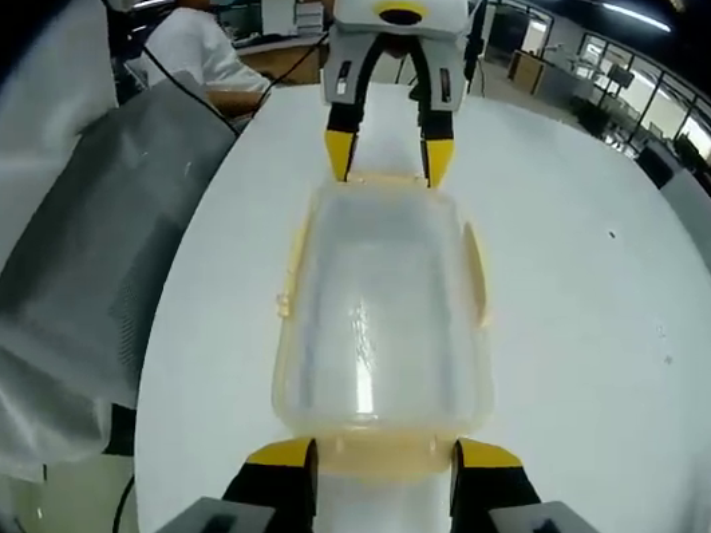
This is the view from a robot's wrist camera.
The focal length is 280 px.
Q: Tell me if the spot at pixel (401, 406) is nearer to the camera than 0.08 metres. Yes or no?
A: No.
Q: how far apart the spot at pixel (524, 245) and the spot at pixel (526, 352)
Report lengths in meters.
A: 0.128
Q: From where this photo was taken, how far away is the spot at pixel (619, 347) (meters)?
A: 0.195
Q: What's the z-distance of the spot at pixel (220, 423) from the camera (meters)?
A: 0.168
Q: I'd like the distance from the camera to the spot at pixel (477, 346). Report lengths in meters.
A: 0.200
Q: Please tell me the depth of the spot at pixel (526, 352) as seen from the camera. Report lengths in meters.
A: 0.199
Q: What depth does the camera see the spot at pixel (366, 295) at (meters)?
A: 0.200
